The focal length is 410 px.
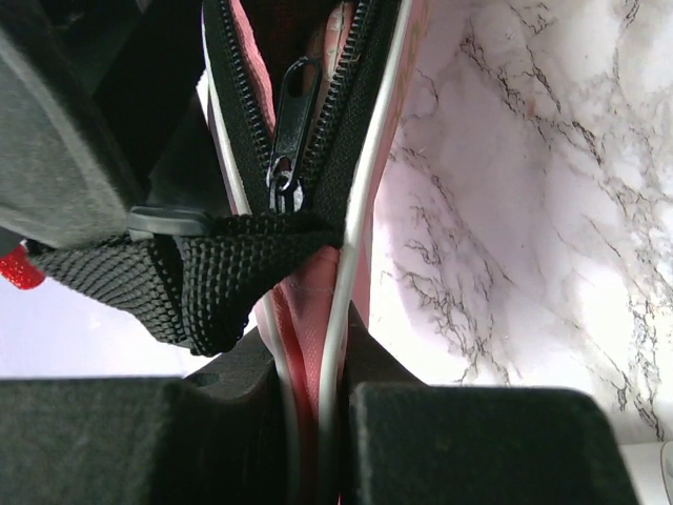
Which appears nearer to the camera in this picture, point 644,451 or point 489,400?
point 489,400

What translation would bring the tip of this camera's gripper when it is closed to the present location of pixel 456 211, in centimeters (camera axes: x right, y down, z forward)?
(9.4, -5.3, 15.8)

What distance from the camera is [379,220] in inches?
14.15

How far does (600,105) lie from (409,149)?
0.435 feet

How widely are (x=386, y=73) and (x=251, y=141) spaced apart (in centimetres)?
3.2

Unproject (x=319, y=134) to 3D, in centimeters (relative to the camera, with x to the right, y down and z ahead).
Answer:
(-0.4, -2.4, 8.1)

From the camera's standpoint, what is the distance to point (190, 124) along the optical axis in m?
0.110

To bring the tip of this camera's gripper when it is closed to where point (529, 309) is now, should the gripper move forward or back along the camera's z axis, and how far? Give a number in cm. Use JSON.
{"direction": "forward", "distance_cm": 13.2}

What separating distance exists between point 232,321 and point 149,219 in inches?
0.89

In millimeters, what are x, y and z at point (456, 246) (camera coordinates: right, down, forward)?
(89, -8, 312)

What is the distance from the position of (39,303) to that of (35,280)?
0.306 ft

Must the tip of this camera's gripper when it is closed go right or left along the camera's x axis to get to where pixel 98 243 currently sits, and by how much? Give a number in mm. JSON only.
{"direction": "left", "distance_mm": 36}

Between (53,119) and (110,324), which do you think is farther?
(110,324)

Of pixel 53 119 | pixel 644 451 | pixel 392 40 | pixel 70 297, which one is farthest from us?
pixel 70 297

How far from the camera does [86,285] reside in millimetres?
78

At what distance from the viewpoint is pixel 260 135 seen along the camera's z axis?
8.1cm

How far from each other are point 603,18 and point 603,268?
142 mm

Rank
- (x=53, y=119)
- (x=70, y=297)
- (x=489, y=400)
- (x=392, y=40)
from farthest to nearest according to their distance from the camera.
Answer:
(x=70, y=297), (x=392, y=40), (x=53, y=119), (x=489, y=400)

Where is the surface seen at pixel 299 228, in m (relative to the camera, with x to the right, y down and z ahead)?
(-0.007, -0.005, 0.072)

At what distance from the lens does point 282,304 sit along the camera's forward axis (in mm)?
80

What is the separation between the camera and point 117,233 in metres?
0.069

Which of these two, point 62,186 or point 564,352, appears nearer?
point 62,186

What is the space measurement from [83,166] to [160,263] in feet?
0.064

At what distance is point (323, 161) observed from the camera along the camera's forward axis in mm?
81

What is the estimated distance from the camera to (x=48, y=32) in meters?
0.067

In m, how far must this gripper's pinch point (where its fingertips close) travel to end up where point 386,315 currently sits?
0.229

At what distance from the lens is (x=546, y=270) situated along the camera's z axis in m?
0.270
